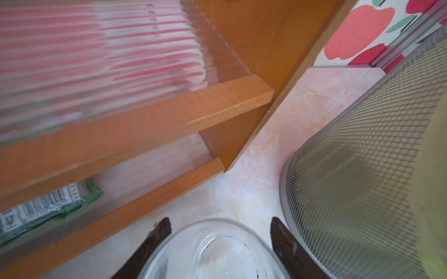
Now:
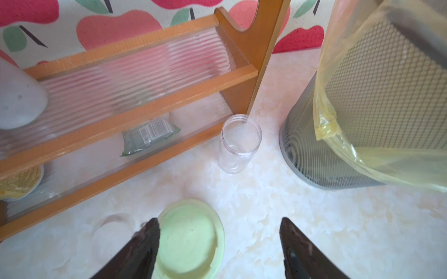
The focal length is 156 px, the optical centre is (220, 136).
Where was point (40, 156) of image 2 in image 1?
out of view
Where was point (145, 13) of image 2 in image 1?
out of view
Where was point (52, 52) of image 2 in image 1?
out of view
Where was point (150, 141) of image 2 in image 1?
[20, 225]
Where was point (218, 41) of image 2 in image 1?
[184, 23]
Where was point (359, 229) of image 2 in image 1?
out of view
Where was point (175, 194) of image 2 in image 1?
out of view
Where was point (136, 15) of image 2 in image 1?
out of view
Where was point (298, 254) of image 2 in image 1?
on the gripper
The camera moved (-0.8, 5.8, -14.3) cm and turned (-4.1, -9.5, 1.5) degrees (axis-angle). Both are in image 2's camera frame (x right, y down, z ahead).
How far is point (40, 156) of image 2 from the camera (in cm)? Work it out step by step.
Match in image 1: out of view, so can't triangulate
Estimated depth ≈ 16.5 cm
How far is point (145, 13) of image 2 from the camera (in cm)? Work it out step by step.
Match in image 1: out of view, so can't triangulate
Estimated depth ≈ 33.8 cm
